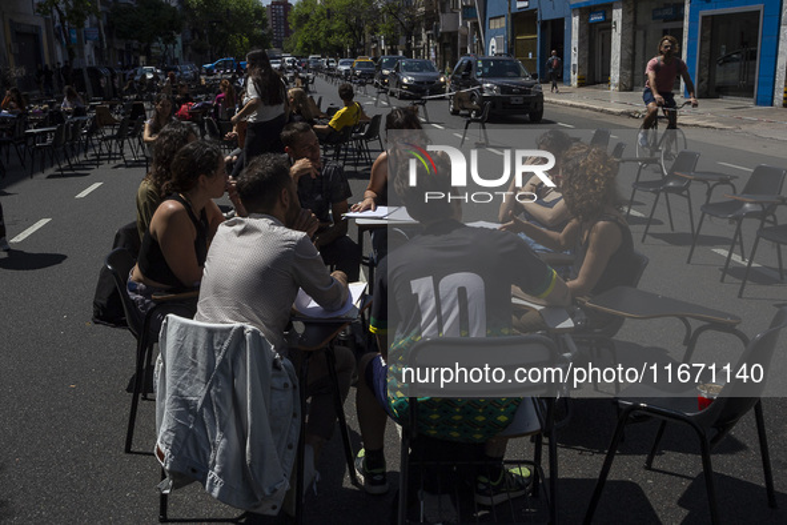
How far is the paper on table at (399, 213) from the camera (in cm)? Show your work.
Edges: (384, 218), (417, 222)
Actual size: about 22.9 cm
Apparent size = sqrt((417 - 384)^2 + (222 - 218)^2) = 33 px
Focal length: about 790 px
Distance = focal length * actual size / apparent size = 790 * 22.9 / 33 = 548.2 cm
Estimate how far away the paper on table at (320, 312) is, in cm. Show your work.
Edges: (293, 303), (362, 300)
Actual size: about 32.0 cm
Apparent size = sqrt((362 - 293)^2 + (303 - 300)^2) = 69 px
Distance = focal length * actual size / apparent size = 790 * 32.0 / 69 = 366.4 cm
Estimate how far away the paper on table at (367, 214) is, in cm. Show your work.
Edges: (345, 213), (391, 213)
Actual size: about 32.8 cm
Apparent size = 391 - 345 = 46 px
Distance = focal length * actual size / apparent size = 790 * 32.8 / 46 = 563.3 cm
